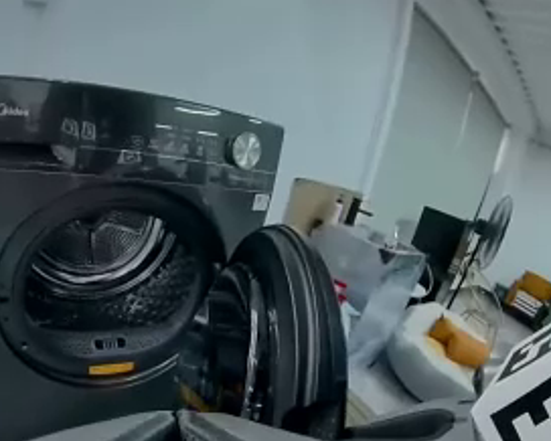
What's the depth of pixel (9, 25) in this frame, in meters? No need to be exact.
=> 0.7 m
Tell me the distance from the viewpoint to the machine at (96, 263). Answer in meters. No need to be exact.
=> 0.5 m
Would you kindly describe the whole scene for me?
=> A dark front-loading laundry machine stands on the left with its round door swung open, showing an empty-looking metal drum. To the right, the room holds a fan, a dark screen-like panel, and a pale rounded seat or pet bed with an orange cushion-like item in it. Parts of the gripper show along the bottom edge, and a white block with black markings is at the lower right.
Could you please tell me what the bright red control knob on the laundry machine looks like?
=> The knob is actually silver, and it is round.
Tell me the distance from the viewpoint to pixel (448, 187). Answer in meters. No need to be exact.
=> 3.5 m
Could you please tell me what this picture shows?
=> It shows a dark front-loading laundry machine with its round door open in a room with pale walls, with various items in the background.
